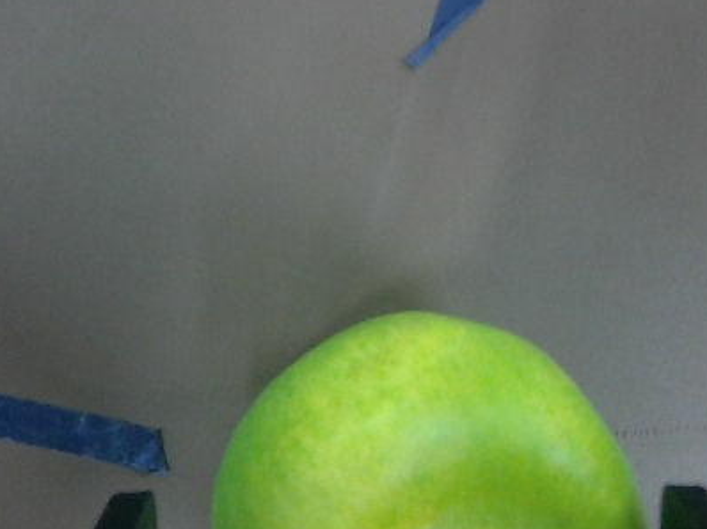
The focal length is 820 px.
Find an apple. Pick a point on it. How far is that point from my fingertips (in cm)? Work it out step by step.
Where the fingertips would meet: at (402, 506), depth ≈ 16.0 cm
Apple: at (423, 481), depth ≈ 13.5 cm
Ahead = object depth − fingertip depth = 13.5 − 16.0 = -2.5 cm
Right of the fingertips ≈ 0.1 cm
Down from the fingertips ≈ -1.3 cm
Distance = √(ahead² + right² + down²) = √((-2.5)² + 0.1² + (-1.3)²) = 2.8 cm
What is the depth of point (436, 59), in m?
0.188
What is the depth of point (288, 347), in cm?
19.1
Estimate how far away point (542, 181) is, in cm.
19.6
